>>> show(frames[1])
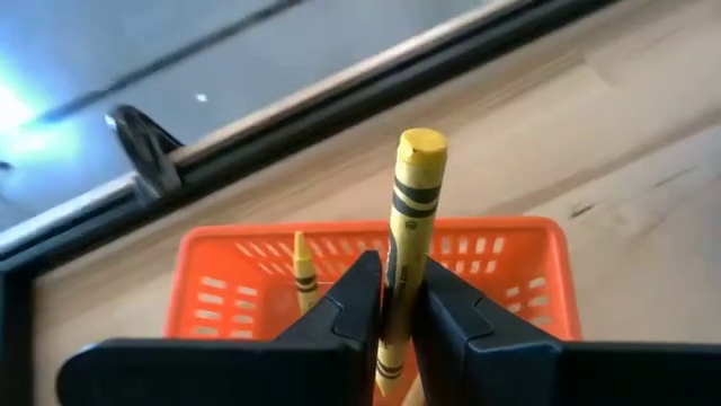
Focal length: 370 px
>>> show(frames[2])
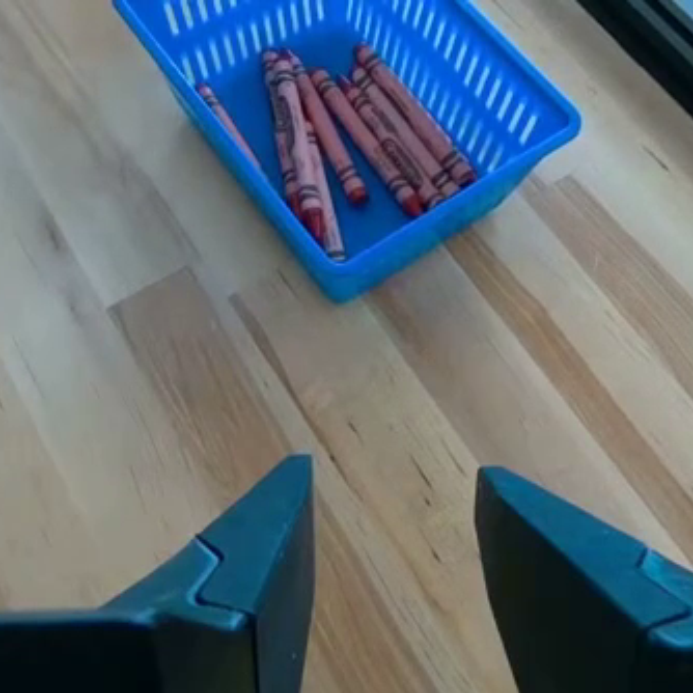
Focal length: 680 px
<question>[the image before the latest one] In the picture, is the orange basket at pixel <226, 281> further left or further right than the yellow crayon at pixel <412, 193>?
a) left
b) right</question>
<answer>a)</answer>
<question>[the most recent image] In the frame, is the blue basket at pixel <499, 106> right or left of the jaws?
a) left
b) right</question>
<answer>b)</answer>
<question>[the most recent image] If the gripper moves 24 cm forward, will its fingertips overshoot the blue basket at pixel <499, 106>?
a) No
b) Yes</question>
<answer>b)</answer>
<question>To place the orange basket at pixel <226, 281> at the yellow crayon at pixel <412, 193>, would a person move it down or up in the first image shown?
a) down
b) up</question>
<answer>b)</answer>
